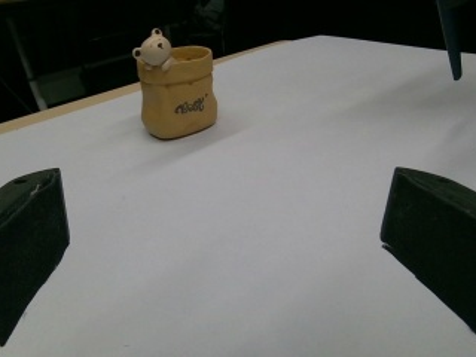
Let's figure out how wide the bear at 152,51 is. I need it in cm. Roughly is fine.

3 centimetres

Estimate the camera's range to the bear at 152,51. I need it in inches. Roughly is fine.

11 inches

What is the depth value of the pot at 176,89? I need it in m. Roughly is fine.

0.31 metres

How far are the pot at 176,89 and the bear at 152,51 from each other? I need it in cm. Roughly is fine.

4 centimetres

